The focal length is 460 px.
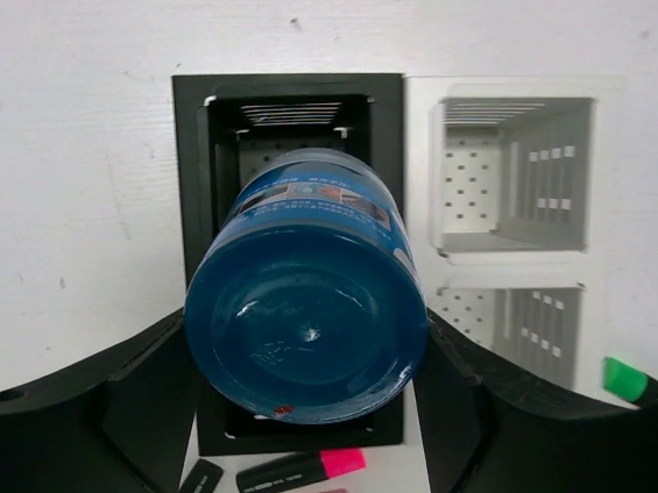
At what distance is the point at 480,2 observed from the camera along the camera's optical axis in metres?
0.339

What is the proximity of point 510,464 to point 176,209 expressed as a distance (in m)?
0.316

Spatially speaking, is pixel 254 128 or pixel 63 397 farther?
pixel 254 128

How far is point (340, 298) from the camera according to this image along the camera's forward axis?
0.373 ft

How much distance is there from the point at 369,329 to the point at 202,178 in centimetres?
13.0

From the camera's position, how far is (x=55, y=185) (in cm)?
33.3

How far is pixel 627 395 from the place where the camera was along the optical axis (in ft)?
1.214

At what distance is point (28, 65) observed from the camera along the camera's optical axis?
1.055ft

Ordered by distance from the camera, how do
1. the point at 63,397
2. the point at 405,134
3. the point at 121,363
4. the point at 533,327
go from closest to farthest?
the point at 63,397 → the point at 121,363 → the point at 405,134 → the point at 533,327

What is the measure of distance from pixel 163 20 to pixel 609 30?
328 mm

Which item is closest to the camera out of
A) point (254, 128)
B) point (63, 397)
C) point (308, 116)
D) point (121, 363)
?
point (63, 397)

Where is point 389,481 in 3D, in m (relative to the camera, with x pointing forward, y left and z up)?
(0.380, -0.052, -0.201)

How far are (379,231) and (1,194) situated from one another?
332 mm

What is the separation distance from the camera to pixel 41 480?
0.061 metres

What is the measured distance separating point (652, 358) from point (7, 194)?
20.87 inches

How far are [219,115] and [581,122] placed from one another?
0.587ft

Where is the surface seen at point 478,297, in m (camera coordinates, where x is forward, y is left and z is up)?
(0.343, -0.112, -0.038)

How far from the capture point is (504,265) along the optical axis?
0.228 m

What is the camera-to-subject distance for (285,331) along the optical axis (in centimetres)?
11.7

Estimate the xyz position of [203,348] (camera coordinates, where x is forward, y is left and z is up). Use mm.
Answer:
(120, 33, -27)

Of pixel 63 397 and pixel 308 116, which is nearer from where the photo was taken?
pixel 63 397

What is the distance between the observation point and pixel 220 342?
0.118m

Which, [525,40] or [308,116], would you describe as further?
[525,40]
